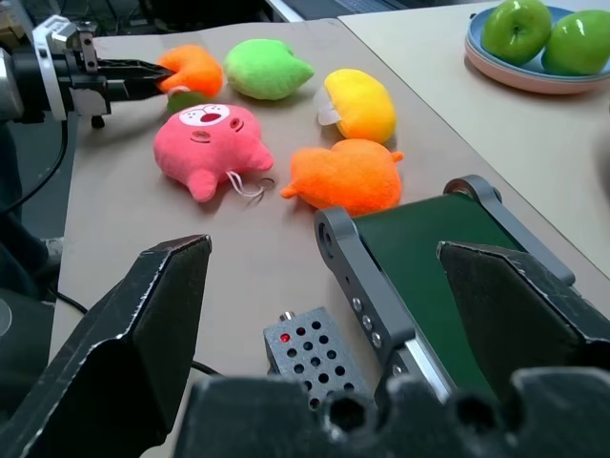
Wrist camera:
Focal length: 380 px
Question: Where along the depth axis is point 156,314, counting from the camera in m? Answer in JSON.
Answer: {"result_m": 0.065}

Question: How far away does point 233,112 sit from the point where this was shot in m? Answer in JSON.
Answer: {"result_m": 0.331}

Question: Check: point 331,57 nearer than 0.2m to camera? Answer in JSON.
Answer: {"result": false}

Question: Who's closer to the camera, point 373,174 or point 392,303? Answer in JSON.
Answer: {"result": "point 392,303"}

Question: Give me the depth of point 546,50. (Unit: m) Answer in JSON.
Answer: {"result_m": 0.444}

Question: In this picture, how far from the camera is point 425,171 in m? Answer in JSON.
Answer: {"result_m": 0.348}

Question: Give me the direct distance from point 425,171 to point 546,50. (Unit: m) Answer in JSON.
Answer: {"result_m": 0.257}

